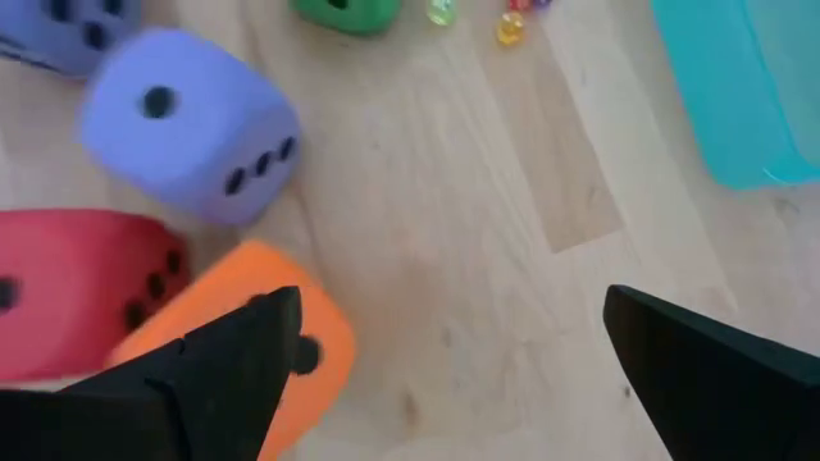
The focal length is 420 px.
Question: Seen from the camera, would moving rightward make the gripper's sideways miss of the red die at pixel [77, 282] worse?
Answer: Yes.

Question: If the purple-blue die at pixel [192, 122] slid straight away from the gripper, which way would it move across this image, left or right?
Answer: Left.

